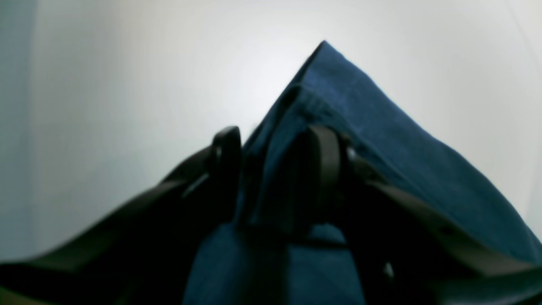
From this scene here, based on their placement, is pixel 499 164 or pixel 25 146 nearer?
pixel 25 146

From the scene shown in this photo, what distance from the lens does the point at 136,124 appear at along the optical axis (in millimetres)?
119

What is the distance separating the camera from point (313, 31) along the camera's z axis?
158mm

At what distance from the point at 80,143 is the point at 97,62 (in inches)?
1.69

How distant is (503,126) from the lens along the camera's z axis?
20.3 cm

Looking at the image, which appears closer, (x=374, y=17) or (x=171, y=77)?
(x=171, y=77)

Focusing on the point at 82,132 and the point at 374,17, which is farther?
the point at 374,17

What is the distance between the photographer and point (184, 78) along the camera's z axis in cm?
13.0

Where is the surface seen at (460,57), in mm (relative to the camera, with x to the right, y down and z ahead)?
(162, -86, 200)

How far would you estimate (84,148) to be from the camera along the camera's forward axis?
11.1cm

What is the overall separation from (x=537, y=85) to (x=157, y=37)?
0.349 m

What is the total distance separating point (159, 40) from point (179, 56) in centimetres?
1.4

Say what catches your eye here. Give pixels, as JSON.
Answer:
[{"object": "shirt", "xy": [381, 140]}]

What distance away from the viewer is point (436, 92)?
0.604 ft

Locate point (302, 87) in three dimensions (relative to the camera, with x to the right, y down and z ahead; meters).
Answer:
(0.017, -0.042, 0.144)

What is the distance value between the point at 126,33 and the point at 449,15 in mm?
258

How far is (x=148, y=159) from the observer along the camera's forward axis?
0.118 metres

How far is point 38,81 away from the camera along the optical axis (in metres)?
0.109
